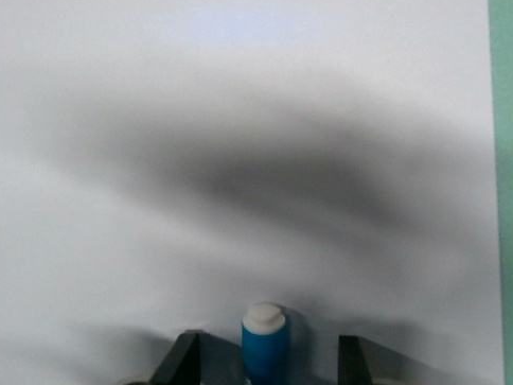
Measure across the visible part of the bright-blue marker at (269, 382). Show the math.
True size ≈ 1.6 cm
Endpoints: (244, 381), (286, 383)
Apparent size = √((286 - 244)² + (383 - 381)²) = 42 px
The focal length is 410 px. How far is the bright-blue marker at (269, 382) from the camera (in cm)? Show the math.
Distance from the camera = focal length × true size / apparent size = 410 × 1.6 / 42 = 15.6 cm
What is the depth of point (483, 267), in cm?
14.7
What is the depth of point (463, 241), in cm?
14.5
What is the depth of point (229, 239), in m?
0.148
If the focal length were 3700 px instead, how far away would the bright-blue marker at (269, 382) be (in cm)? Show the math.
Distance from the camera = focal length × true size / apparent size = 3700 × 1.6 / 42 = 141.0 cm
